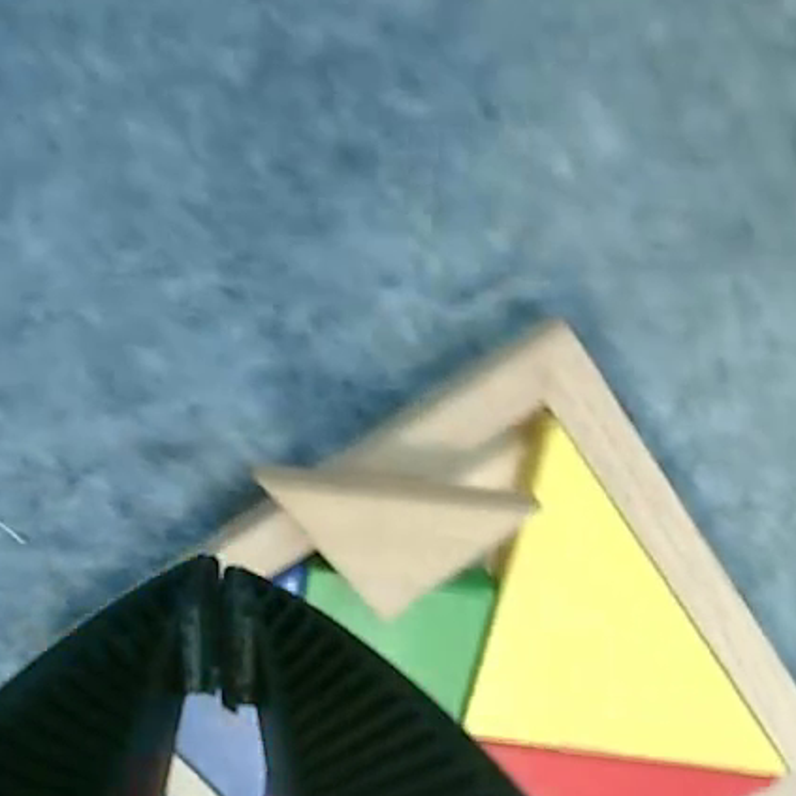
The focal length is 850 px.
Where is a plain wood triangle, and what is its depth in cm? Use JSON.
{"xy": [398, 533], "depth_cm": 14.8}
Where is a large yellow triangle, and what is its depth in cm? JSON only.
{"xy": [599, 665], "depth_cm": 16.4}
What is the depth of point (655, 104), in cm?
13.3
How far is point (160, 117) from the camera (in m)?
0.135
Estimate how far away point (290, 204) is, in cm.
14.0
